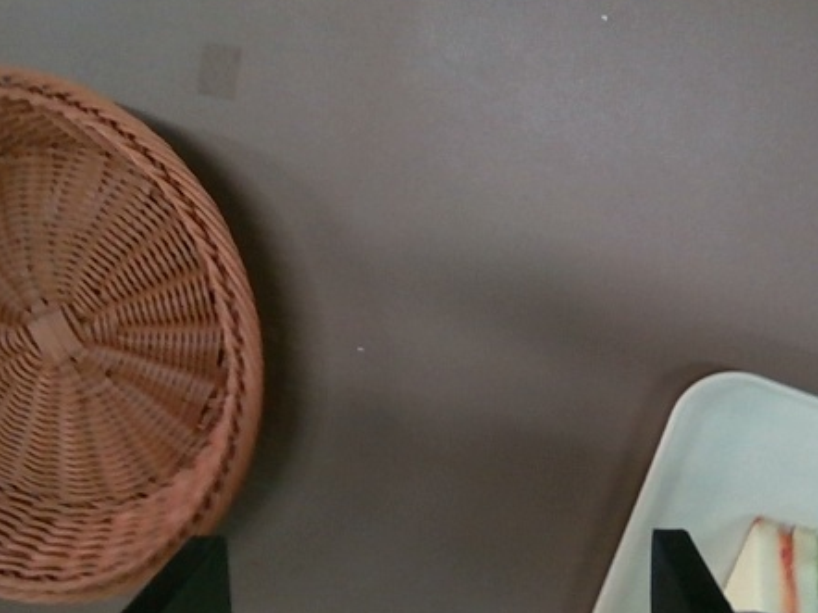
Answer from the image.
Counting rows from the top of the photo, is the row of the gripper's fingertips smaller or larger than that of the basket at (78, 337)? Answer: The row number is larger for the gripper's fingertips.
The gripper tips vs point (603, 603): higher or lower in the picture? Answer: The gripper tips are higher in the picture.
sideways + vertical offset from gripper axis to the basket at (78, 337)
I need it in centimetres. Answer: The sideways and vertical offset from the gripper's axis to the basket at (78, 337) is 22.8 centimetres to the left and 2.5 centimetres down.
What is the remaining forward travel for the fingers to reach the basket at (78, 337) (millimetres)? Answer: I'd say 258 millimetres.
